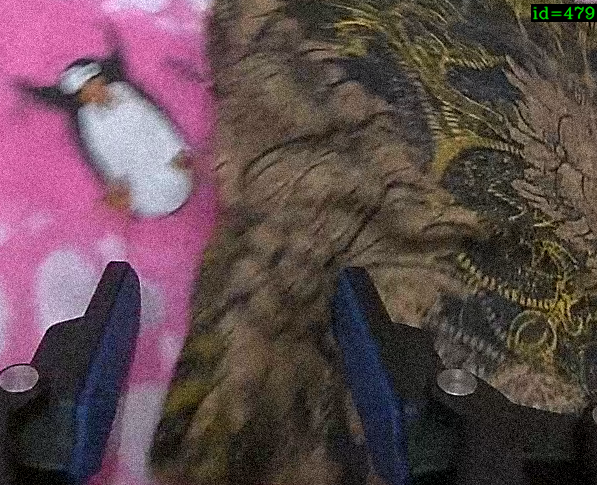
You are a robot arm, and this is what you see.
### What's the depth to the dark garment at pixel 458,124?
It's roughly 18 cm from the lens.

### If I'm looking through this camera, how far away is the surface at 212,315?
About 12 cm from the camera.

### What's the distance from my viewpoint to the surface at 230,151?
The surface at 230,151 sits about 14 cm away.

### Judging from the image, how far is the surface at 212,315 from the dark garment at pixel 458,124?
About 11 cm.

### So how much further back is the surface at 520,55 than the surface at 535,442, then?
Something like 16 cm.

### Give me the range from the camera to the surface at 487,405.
Looks like 8 cm.

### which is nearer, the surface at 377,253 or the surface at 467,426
Looks like the surface at 467,426.

